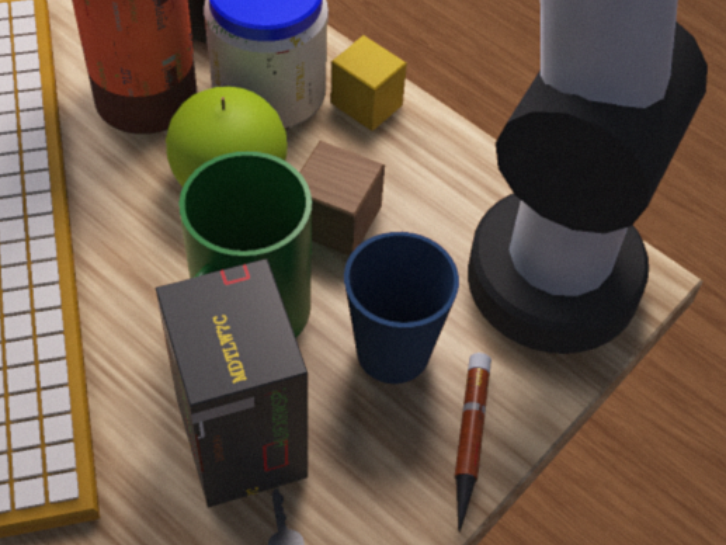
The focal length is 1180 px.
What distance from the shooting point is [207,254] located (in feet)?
2.216

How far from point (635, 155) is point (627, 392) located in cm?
107.3

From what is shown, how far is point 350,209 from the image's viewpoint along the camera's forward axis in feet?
2.511

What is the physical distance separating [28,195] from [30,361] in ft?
0.426

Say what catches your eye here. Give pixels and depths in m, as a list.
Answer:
- key (284,538): 0.686 m
- block (367,83): 0.832 m
- box (238,381): 0.601 m

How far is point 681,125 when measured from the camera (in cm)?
64.3

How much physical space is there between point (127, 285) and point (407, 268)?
0.627ft

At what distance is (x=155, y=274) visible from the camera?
79.0 cm

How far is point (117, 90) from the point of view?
0.822 metres

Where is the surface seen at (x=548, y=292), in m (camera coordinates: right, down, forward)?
(0.118, 0.013, 0.751)

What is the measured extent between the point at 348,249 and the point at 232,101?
0.409 feet

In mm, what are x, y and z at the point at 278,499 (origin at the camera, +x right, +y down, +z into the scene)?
(-50, 134, 700)

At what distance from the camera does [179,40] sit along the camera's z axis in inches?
31.72

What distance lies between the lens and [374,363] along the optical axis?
729 mm

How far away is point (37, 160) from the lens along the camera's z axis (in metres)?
0.819
